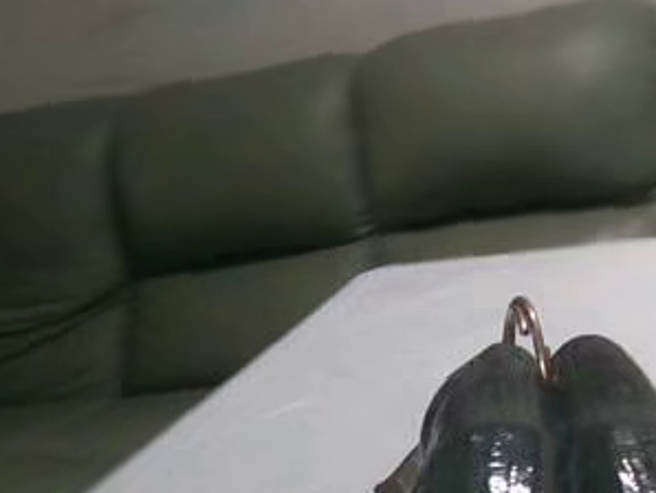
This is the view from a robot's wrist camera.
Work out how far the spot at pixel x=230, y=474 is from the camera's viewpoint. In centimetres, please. 43.3 cm
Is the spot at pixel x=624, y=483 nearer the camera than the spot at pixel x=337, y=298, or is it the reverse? the spot at pixel x=624, y=483
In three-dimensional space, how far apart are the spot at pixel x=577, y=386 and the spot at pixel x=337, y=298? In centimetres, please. 67.8 cm
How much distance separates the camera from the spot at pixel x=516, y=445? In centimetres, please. 7.0 cm
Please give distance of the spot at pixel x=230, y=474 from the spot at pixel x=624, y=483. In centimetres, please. 38.7 cm
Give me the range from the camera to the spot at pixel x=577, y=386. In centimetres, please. 8.2 cm
